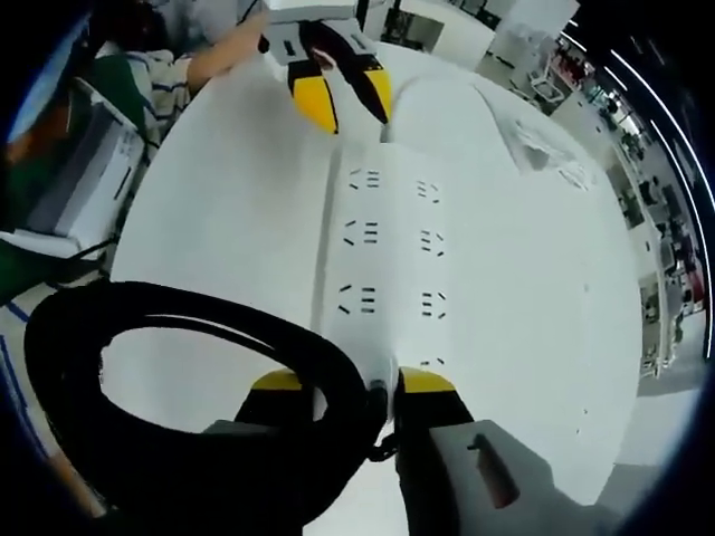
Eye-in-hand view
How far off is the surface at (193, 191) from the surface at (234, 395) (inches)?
7.1 inches
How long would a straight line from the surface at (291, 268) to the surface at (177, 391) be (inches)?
5.6 inches
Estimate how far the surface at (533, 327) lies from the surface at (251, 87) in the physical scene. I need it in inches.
18.0 inches
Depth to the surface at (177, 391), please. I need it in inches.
5.2 inches
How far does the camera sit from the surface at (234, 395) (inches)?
5.6 inches
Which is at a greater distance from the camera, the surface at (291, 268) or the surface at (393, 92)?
the surface at (393, 92)
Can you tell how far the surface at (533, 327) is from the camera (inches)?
8.0 inches
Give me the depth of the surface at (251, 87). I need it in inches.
8.8 inches
